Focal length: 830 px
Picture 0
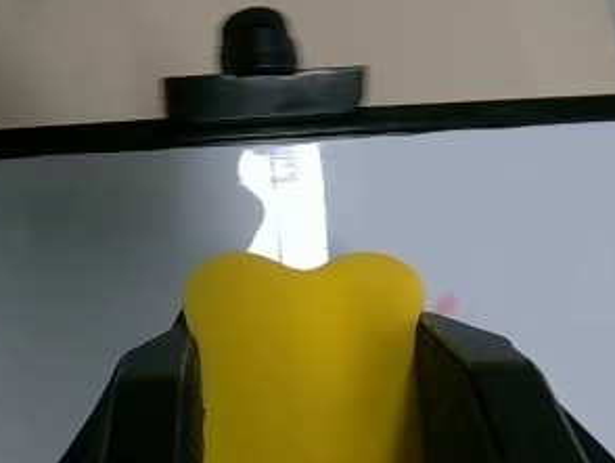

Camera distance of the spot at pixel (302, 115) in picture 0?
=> Approximately 0.120 meters.
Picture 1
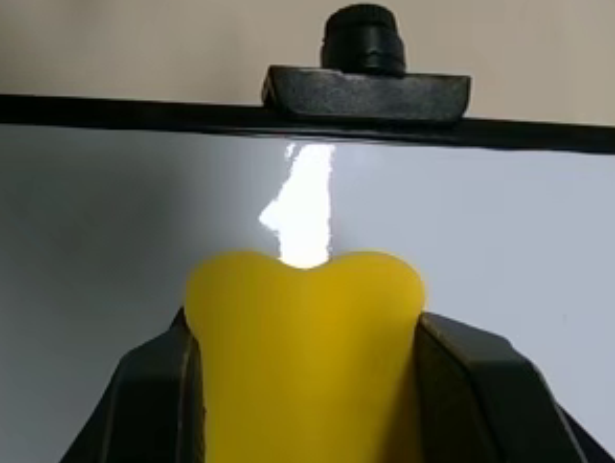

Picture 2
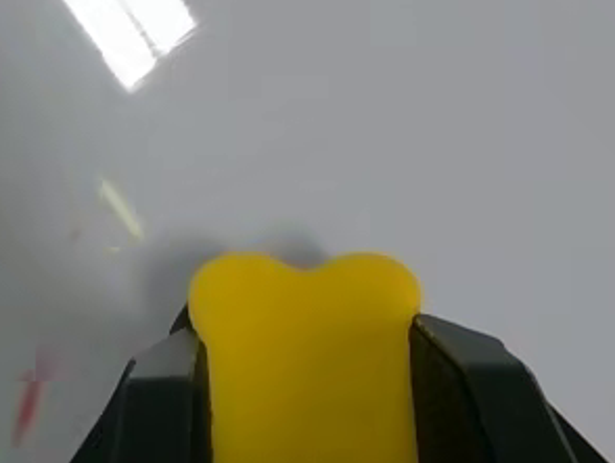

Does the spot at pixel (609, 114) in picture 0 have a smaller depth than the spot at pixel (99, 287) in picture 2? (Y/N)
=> N.
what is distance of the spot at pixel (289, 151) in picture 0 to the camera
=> Approximately 0.129 meters.
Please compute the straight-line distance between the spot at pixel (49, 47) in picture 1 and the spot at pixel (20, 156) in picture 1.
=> Approximately 0.081 meters.
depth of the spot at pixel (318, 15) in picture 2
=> Approximately 0.130 meters.
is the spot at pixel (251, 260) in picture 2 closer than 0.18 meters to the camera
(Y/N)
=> Y.
